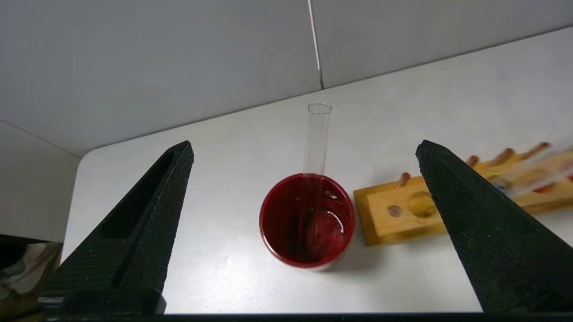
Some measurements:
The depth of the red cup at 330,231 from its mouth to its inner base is 87 mm.
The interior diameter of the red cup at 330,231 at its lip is 76 mm.
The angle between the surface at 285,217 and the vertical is 8 degrees.
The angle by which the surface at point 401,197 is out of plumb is 85 degrees.
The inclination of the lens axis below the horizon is 63 degrees.
